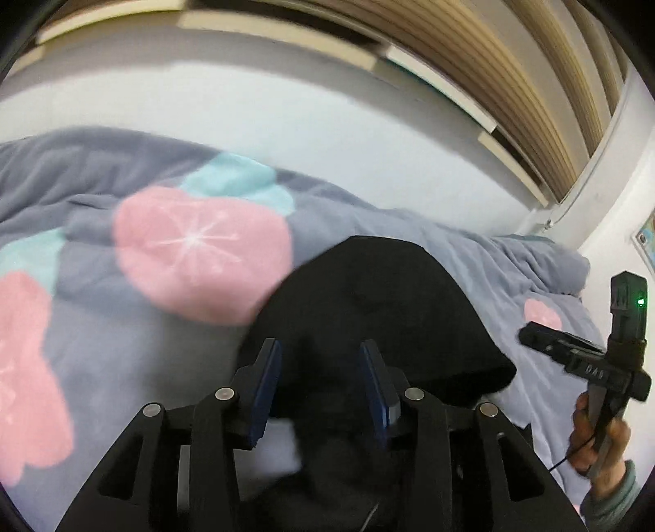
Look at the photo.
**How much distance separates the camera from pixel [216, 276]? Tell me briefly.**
Close to 0.251 metres.

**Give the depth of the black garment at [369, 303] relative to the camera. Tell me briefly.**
Around 0.223 metres.

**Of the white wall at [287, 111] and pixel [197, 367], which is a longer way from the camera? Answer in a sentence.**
It's the white wall at [287, 111].

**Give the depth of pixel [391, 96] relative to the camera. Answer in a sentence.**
The camera is 0.295 metres from pixel [391, 96].

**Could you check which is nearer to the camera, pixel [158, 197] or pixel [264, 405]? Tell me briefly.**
pixel [264, 405]

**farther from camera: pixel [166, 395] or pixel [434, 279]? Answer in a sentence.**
Pixel [434, 279] is the farther one.

